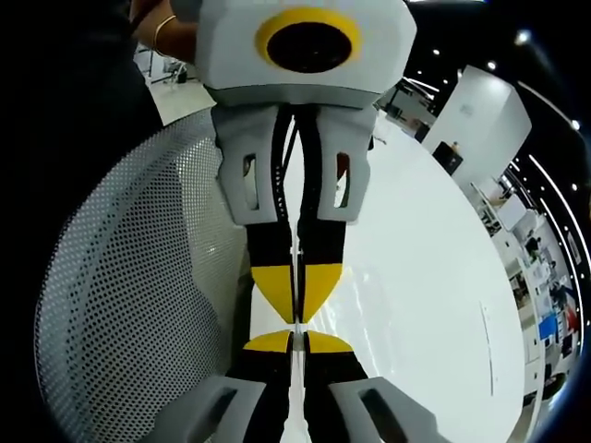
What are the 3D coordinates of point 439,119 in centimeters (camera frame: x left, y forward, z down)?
(-211.0, 189.4, -173.4)

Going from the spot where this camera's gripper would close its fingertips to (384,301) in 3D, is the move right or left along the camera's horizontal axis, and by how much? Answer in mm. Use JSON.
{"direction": "right", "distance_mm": 123}

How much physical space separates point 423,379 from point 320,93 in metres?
0.365

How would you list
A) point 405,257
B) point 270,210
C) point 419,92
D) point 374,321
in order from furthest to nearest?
point 419,92
point 405,257
point 374,321
point 270,210

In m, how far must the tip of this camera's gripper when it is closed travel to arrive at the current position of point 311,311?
0.004

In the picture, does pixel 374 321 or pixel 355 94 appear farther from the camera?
pixel 374 321

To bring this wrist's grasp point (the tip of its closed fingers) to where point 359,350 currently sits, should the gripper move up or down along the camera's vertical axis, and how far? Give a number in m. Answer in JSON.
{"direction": "down", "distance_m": 0.090}

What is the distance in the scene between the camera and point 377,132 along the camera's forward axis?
0.748 m

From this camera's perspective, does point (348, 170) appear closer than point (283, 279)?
Yes

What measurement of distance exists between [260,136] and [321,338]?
0.382ft

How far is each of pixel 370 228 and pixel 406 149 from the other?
87.0 cm

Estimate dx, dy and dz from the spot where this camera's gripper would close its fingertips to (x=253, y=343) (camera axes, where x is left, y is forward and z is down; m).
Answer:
(0.035, -0.035, 0.003)

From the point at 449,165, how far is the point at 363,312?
8.475 ft

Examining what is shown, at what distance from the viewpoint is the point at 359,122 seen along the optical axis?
8.3cm

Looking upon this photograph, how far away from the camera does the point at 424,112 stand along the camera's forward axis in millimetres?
3478

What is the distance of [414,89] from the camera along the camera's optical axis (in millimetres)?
3440

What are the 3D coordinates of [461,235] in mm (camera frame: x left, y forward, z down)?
(-590, 512, -3)

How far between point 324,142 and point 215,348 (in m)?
0.207

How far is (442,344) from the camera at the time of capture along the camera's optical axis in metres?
0.239

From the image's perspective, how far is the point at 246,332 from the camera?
197 mm

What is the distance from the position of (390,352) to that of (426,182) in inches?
28.98

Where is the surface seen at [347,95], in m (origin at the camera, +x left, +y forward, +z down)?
(-0.022, 0.066, -0.062)

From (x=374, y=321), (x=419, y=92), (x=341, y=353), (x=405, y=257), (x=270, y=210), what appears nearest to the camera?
(x=341, y=353)

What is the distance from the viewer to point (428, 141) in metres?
2.147

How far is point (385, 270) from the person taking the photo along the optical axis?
0.986ft

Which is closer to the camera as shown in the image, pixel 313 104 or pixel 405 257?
pixel 313 104

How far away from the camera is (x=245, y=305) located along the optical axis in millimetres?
215
